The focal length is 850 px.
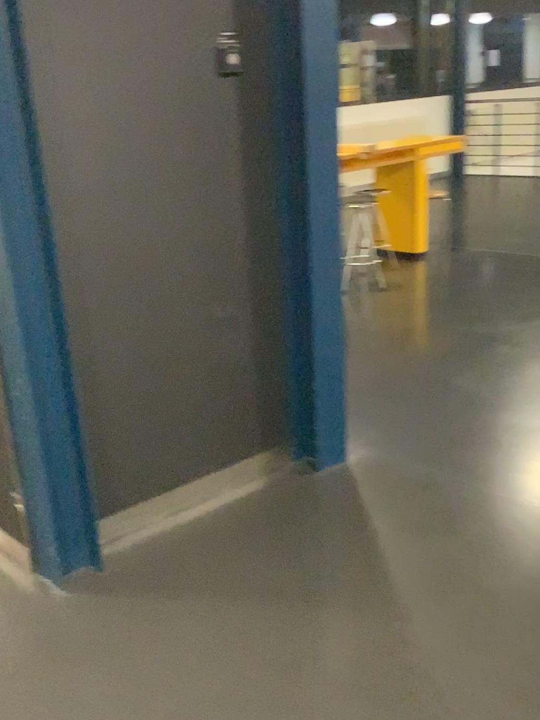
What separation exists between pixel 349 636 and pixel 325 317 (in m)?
1.21

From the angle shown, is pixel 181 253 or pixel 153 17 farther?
pixel 181 253

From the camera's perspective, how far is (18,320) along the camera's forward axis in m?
2.38

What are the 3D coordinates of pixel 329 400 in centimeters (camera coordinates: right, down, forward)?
(22, 15, 317)

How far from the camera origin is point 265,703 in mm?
2035

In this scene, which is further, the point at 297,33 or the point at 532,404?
the point at 532,404

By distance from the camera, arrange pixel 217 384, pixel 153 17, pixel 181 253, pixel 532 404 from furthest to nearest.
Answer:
pixel 532 404
pixel 217 384
pixel 181 253
pixel 153 17

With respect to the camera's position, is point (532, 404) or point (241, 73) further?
point (532, 404)

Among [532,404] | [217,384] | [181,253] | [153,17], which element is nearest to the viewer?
[153,17]

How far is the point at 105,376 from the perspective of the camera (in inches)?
105

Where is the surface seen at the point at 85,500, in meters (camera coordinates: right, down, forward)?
(-0.57, 0.43, 2.58)

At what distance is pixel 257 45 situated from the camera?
2.82m

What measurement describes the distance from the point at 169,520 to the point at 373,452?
0.92m

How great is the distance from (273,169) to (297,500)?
1.17m

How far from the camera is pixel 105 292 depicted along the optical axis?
8.54ft

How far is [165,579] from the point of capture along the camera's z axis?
8.49 feet

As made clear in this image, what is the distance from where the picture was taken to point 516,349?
14.9ft

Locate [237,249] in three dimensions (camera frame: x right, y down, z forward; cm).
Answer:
(-11, -38, 292)

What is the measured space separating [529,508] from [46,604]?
1.62m

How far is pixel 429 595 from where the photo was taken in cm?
243

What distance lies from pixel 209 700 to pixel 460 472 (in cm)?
148

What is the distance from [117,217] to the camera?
8.47 feet

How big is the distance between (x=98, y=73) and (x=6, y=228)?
52 centimetres
